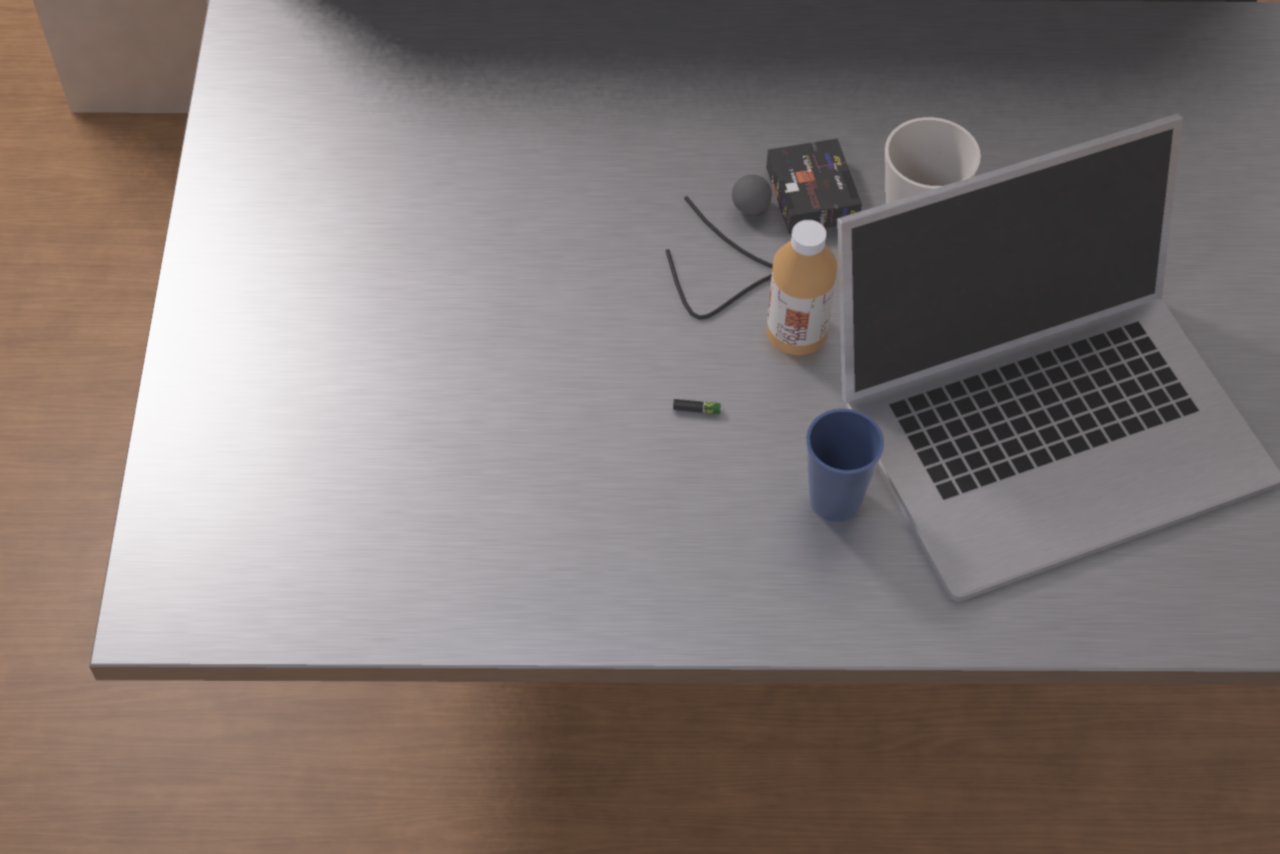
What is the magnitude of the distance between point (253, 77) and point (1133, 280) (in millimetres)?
921

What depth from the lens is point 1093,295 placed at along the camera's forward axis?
1811 millimetres

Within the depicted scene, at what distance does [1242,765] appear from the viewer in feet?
7.77

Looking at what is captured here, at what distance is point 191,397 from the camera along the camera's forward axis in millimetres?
1790

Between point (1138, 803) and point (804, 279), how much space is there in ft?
3.15

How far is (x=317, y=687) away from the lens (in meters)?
2.42

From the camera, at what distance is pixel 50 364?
2694mm

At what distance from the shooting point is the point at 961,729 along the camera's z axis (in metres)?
2.39

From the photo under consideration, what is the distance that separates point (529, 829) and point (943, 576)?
0.83 metres

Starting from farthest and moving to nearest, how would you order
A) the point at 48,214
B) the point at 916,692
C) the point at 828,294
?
the point at 48,214 > the point at 916,692 > the point at 828,294

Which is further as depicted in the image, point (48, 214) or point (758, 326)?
point (48, 214)

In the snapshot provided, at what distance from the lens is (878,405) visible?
1.78 m

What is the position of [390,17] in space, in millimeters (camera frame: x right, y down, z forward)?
(-268, -439, 2070)

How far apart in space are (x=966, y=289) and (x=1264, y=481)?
0.32 metres

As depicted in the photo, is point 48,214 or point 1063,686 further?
point 48,214

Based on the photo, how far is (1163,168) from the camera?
1742 millimetres

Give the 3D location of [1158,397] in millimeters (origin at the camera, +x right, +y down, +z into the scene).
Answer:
(479, -27, 1782)

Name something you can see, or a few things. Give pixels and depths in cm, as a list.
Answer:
- laptop [1037, 363]: 180.4 cm
